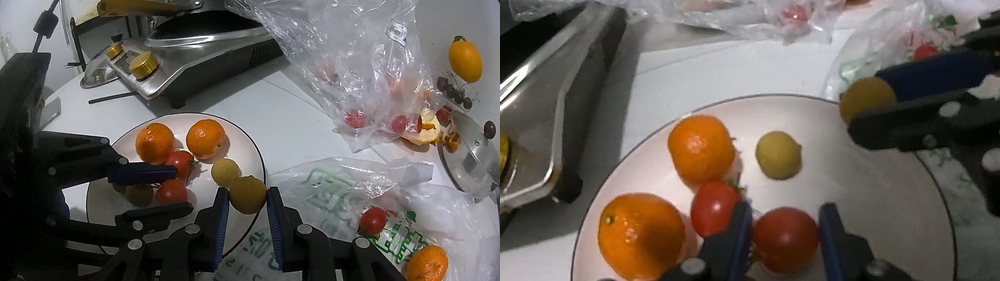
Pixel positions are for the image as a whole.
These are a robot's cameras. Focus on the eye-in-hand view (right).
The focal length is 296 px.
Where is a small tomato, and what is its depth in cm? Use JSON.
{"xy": [715, 208], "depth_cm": 12.6}
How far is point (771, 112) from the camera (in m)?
0.17
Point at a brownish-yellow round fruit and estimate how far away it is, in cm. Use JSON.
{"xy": [865, 104], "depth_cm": 12.1}
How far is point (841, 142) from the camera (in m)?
0.16
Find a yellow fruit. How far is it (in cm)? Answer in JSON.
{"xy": [779, 154], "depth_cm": 14.9}
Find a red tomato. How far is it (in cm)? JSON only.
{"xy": [785, 245], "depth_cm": 10.8}
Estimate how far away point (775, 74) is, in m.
0.25
